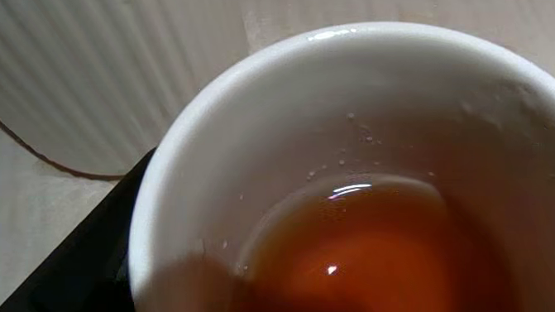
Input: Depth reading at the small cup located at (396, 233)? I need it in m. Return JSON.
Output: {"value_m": 0.094}
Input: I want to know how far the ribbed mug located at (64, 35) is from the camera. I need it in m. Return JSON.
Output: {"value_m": 0.144}
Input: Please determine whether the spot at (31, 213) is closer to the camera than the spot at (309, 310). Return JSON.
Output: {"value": false}
